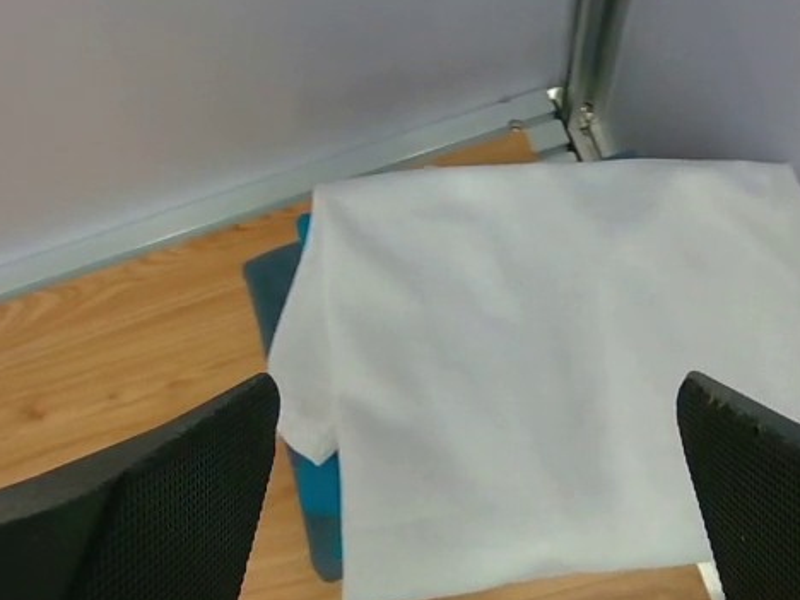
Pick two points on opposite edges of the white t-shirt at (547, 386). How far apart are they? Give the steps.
True size: about 20.3 cm
Edge pixels: (518, 165), (573, 572)
Size in the image = sqrt((573 - 518)^2 + (572 - 165)^2) = 411 px
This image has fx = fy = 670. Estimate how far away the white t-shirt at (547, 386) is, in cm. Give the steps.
Distance from the camera = focal length * true size / size in the image = 670 * 20.3 / 411 = 33.1 cm
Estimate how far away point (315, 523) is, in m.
0.356
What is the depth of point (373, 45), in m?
0.408
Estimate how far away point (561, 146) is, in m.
0.513
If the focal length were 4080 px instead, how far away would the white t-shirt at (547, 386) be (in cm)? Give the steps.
Distance from the camera = focal length * true size / size in the image = 4080 * 20.3 / 411 = 201.5 cm
